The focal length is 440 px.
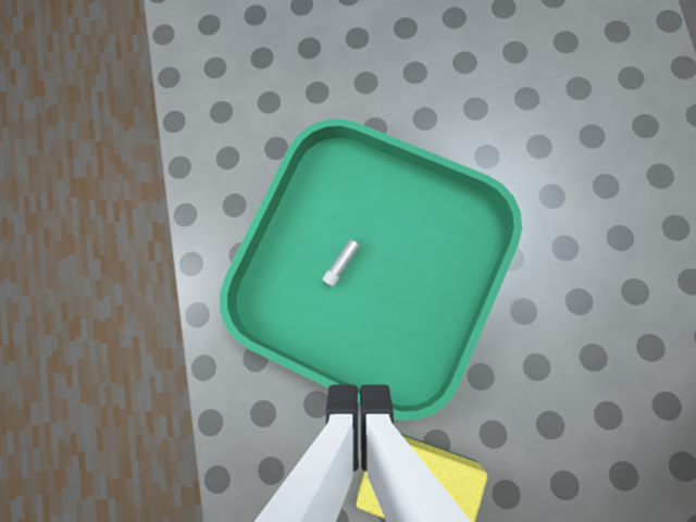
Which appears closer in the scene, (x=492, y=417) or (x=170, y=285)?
(x=492, y=417)

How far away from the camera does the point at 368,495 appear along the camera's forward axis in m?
0.39

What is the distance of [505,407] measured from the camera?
1.411 feet

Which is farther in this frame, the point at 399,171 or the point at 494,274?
the point at 399,171

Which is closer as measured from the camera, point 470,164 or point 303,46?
point 470,164

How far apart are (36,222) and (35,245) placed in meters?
0.08

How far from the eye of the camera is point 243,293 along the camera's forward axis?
1.517ft

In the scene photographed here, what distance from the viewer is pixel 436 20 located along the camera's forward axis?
494mm

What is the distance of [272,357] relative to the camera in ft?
1.39

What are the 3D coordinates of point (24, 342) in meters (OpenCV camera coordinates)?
(-1.044, 0.261, 1.428)

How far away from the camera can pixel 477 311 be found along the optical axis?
1.407 feet

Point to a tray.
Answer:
(396, 276)

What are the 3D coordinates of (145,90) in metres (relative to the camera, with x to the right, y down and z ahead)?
(-0.699, -0.587, 1.527)

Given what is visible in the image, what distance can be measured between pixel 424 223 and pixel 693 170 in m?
0.28

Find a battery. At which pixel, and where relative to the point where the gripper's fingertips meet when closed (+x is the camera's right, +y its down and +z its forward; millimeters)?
[342, 262], offset (-10, -52, 290)

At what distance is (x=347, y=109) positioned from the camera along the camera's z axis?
48.7 cm

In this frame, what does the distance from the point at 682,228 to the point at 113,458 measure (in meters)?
1.53

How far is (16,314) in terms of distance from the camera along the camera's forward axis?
1443mm

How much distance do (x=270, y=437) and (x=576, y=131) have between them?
447 millimetres
